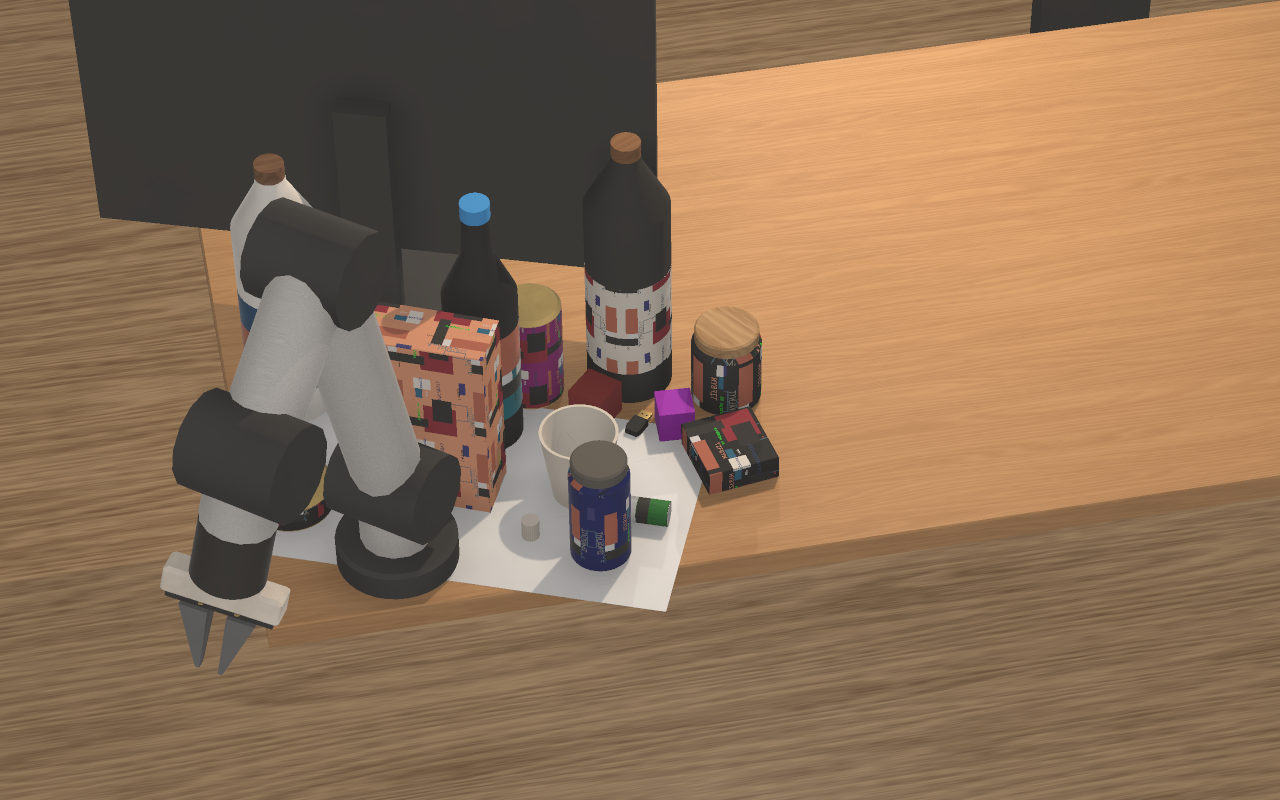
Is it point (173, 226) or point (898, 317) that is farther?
point (173, 226)

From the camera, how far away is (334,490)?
3.574m

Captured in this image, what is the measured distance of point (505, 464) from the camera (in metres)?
3.741

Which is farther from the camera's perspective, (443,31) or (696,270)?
(696,270)

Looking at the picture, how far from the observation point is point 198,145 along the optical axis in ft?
12.550

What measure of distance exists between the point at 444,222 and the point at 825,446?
45.8 cm

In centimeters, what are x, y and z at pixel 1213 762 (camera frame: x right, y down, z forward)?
(70.4, 44.5, 457.1)

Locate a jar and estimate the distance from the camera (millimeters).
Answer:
[599, 506], 3580 millimeters

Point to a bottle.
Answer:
[628, 273]

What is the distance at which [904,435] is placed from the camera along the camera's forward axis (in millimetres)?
3785

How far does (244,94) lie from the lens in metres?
3.767

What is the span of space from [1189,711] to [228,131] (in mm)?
1530

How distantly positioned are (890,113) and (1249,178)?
404 mm

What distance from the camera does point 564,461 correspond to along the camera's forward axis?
11.984 ft

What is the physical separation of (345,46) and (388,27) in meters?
0.054

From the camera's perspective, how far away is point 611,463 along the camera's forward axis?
3.574 meters

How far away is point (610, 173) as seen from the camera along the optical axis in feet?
11.992

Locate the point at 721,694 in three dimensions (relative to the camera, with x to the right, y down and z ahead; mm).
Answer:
(102, 369, 4661)
